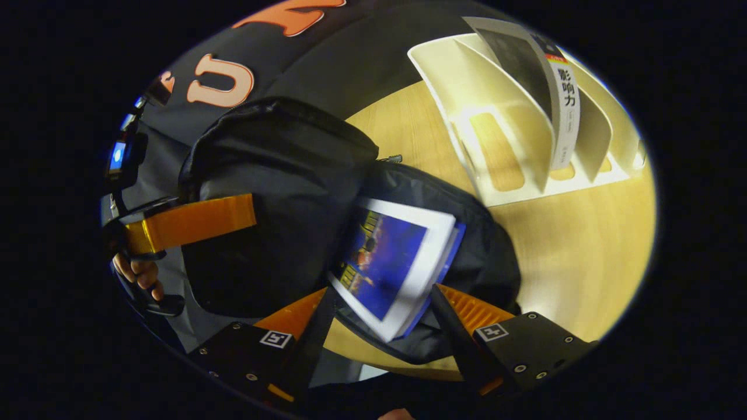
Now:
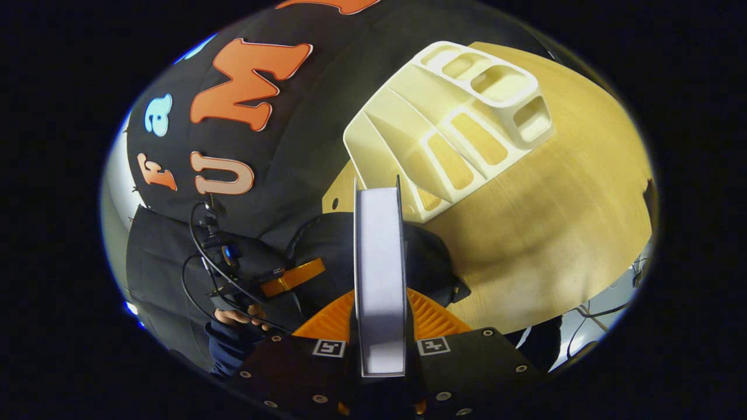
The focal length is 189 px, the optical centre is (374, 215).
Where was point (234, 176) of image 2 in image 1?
[231, 84]
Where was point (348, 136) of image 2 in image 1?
[417, 55]
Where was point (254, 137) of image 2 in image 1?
[280, 43]
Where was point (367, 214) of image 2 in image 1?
moved
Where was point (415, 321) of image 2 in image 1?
on the gripper
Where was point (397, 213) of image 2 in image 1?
moved
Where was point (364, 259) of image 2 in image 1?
moved
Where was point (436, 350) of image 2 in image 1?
on the gripper
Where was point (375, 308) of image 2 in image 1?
moved
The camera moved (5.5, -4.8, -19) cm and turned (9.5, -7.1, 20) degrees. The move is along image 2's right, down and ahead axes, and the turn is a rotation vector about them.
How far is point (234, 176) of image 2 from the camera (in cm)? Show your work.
Match in image 1: (231, 84)
Lens distortion: too large to triangulate
Depth by eye ≈ 63.0 cm
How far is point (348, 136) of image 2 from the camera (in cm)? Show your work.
Match in image 1: (417, 55)
Lens distortion: too large to triangulate
Depth by eye ≈ 40.7 cm
